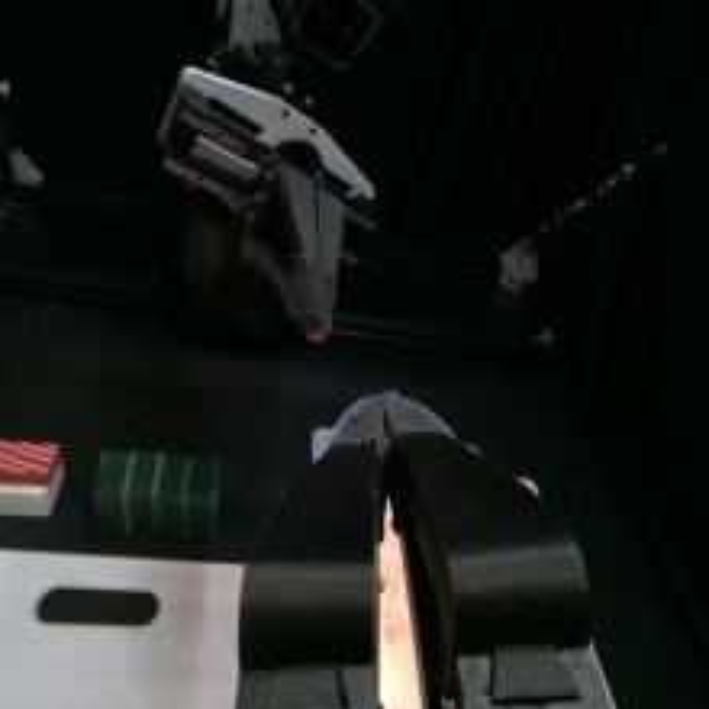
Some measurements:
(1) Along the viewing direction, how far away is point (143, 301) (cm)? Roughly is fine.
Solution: About 61 cm from the camera.
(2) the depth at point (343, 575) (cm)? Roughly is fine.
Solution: 7 cm or so.
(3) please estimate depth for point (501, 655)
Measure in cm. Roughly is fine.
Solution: About 7 cm.
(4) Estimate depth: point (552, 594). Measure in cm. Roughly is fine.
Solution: 7 cm or so.
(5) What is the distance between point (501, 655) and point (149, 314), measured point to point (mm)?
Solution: I get 615 mm.
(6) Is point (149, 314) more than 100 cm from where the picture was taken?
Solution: No
